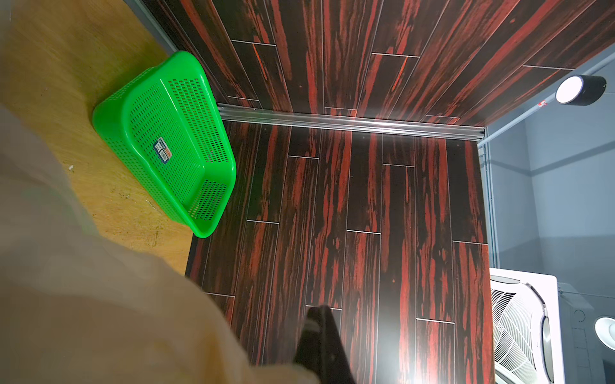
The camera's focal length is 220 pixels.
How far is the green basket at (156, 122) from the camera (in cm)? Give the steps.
Physical size ≈ 24.0 cm
Edges: (139, 182), (219, 115)
Size in the image = sqrt((219 - 139)^2 + (182 - 115)^2) = 104 px
Depth = focal length * physical size / size in the image = 220 * 24.0 / 104 = 50.8 cm
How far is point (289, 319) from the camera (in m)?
0.66
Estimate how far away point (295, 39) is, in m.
0.48
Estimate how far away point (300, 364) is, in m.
0.06
